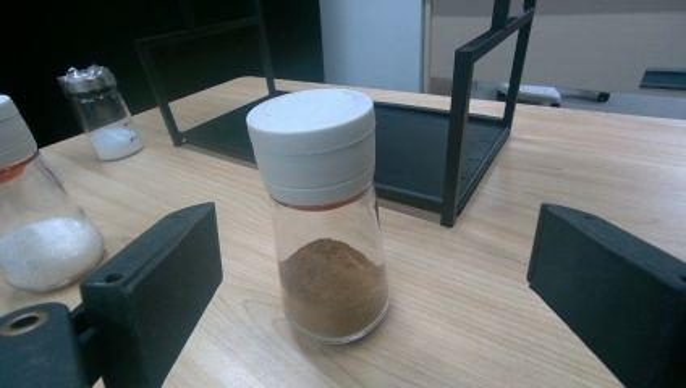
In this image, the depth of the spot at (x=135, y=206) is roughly 39.5cm.
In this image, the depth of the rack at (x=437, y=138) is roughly 44.7cm.
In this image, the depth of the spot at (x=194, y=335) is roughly 24.5cm.
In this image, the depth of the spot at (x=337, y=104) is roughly 17.1cm.
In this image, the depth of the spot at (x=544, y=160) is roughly 40.8cm.
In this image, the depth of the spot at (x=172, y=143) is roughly 55.5cm.
